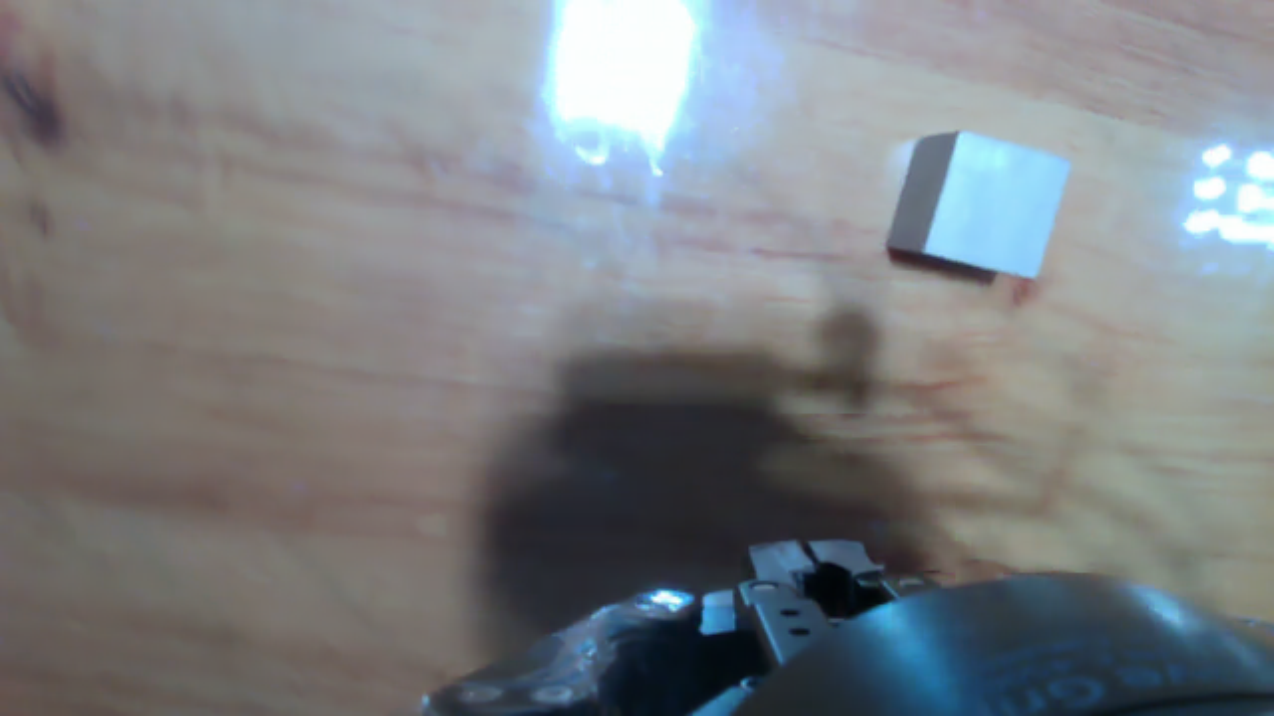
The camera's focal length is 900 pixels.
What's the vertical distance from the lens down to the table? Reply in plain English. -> The camera is 41.4 cm above the table.
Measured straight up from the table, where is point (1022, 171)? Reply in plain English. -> Point (1022, 171) is 4.8 cm above the table.
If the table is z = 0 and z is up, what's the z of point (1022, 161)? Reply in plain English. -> Relative to the table, the height of point (1022, 161) is 4.8 cm.
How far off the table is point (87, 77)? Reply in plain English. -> Relative to the table, the height of point (87, 77) is 0.0 cm.
